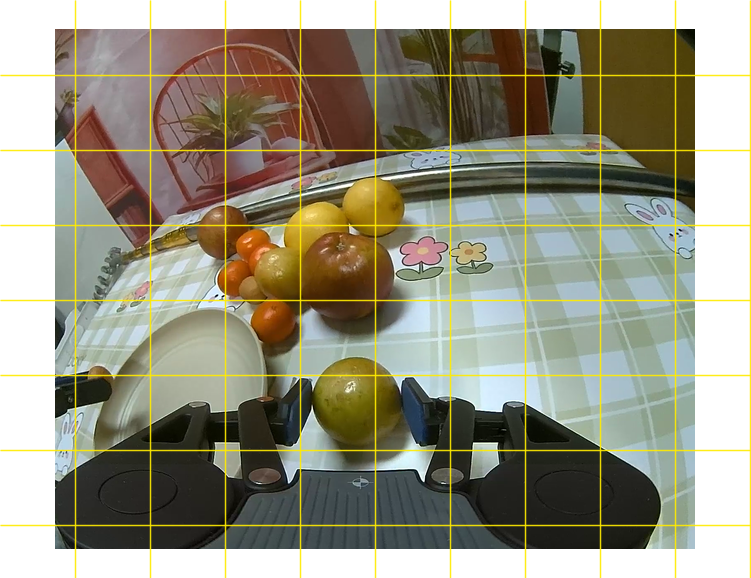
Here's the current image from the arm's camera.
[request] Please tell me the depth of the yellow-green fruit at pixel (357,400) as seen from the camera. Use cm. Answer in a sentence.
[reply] The depth of the yellow-green fruit at pixel (357,400) is 12.4 centimetres.
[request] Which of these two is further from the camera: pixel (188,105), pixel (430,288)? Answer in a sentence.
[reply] Ranking pixel (188,105) and pixel (430,288) by depth, the farther comes out as pixel (188,105).
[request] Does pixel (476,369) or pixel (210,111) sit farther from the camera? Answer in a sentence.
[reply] Of pixel (476,369) and pixel (210,111), the one farther from the camera is pixel (210,111).
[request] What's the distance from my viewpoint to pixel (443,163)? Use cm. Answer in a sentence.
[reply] Pixel (443,163) appears at a camera distance of 38.6 centimetres.
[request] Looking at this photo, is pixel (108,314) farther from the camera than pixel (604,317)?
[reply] yep
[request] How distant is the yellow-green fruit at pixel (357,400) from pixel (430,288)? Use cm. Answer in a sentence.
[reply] The yellow-green fruit at pixel (357,400) lies at a distance from pixel (430,288) of about 12.9 centimetres.
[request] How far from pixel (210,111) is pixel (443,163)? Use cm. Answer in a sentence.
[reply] The real-world distance between pixel (443,163) and pixel (210,111) is approximately 54.3 centimetres.
